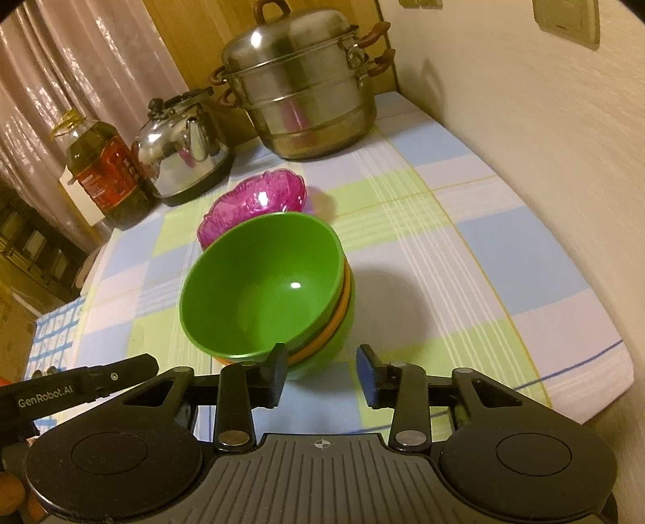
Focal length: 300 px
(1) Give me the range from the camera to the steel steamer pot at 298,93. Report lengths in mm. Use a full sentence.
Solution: The range from the camera to the steel steamer pot at 298,93 is 445 millimeters.
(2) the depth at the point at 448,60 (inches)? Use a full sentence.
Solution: Along the camera's viewing axis, the point at 448,60 is 15.2 inches out.
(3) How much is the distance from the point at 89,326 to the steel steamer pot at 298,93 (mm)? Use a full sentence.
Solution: The distance of the point at 89,326 from the steel steamer pot at 298,93 is about 609 millimeters.
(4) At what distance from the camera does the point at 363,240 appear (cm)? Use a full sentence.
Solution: In camera coordinates, the point at 363,240 has a depth of 39.6 centimeters.
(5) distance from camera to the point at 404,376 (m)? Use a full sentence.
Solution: Measured from the camera, the point at 404,376 is 0.088 meters away.
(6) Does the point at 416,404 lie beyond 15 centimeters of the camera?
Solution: no
